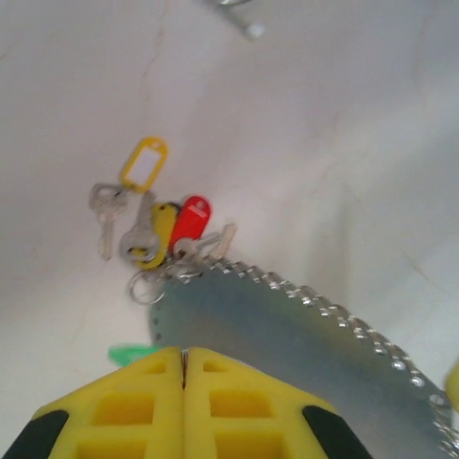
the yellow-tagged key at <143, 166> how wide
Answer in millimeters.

23 mm

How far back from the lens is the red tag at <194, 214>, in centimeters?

26.3 cm

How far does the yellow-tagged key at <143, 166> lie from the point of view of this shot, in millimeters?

272 mm

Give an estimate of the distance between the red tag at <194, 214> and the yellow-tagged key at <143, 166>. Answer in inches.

2.0 in

